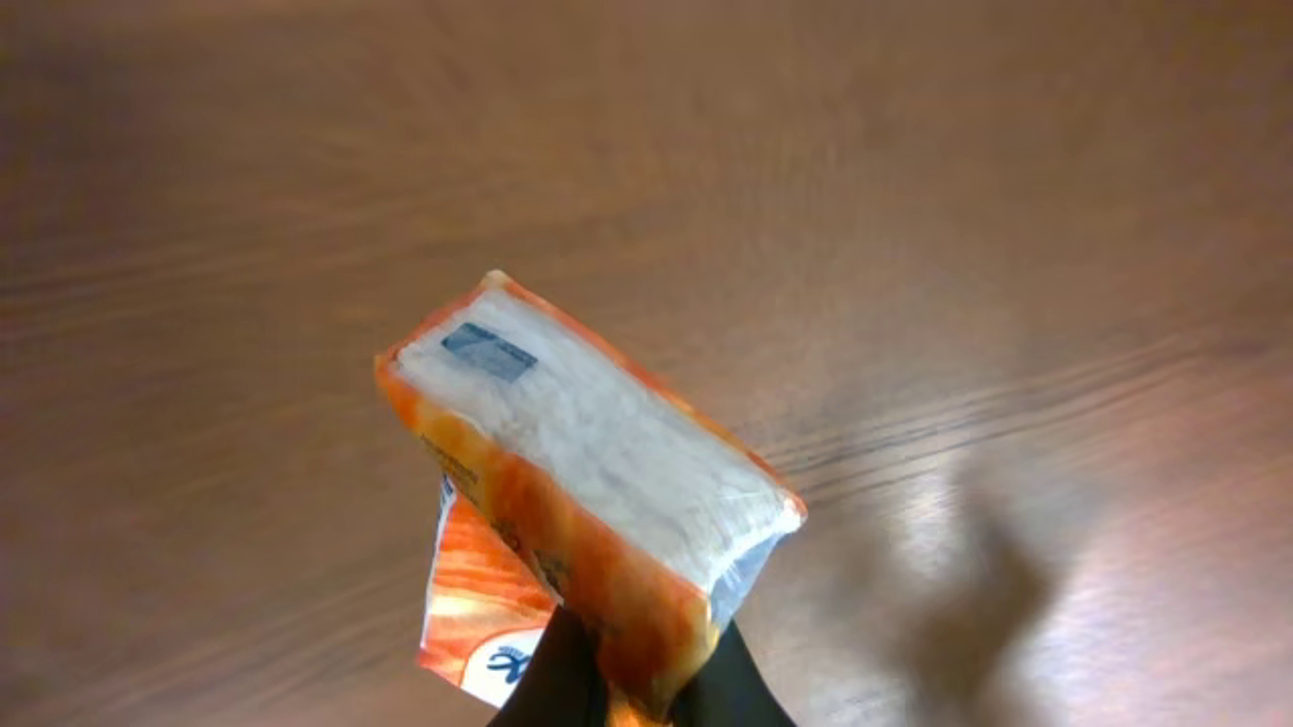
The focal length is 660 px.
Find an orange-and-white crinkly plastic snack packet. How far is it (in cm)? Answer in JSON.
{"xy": [639, 511], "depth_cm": 7.5}
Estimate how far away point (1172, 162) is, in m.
0.374
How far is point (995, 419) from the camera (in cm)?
35.2
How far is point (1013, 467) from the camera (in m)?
0.356
